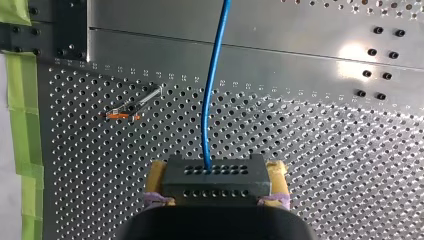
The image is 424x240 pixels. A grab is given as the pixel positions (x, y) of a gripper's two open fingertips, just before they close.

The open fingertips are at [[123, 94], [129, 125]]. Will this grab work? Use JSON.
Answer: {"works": true}

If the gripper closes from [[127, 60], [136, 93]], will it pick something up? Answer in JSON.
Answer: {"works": false, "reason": "misses"}

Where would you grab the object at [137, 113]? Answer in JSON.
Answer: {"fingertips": [[119, 133], [133, 86]]}

